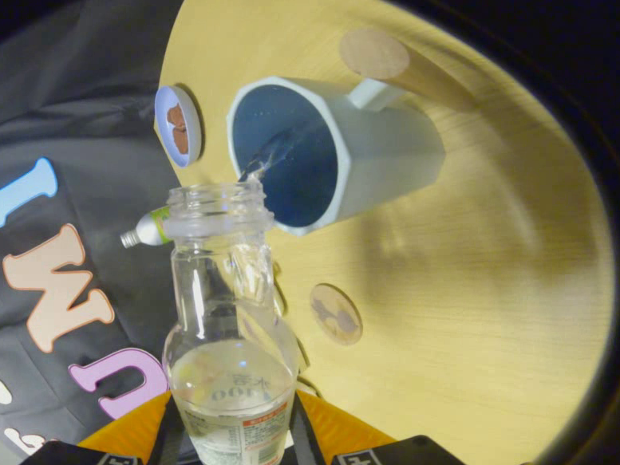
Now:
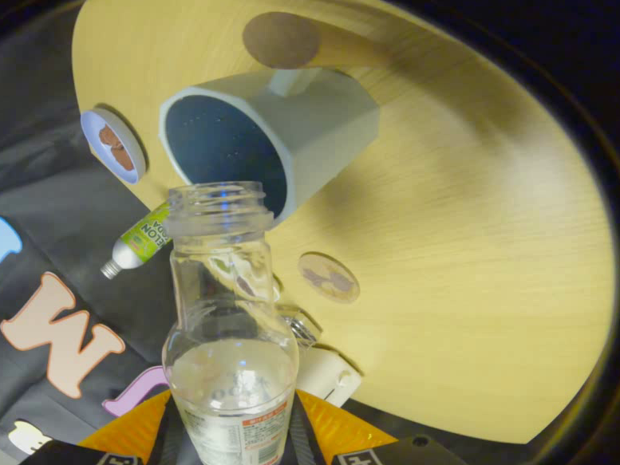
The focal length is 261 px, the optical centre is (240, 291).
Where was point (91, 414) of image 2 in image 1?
[54, 372]
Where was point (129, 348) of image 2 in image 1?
[117, 322]
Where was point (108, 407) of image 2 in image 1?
[74, 372]
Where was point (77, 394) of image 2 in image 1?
[48, 349]
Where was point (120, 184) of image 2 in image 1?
[168, 165]
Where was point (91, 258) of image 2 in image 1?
[115, 224]
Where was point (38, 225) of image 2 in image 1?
[78, 178]
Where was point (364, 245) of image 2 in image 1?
[382, 289]
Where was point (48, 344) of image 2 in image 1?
[41, 292]
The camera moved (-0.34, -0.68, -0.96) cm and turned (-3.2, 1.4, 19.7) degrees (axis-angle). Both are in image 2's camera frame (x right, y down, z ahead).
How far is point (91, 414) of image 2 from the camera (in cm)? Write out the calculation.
In image 1: (54, 372)
Lens distortion: too large to triangulate
Estimated depth ≈ 66.3 cm
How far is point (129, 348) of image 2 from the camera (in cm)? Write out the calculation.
In image 1: (117, 322)
Lens distortion: too large to triangulate
Estimated depth ≈ 70.5 cm
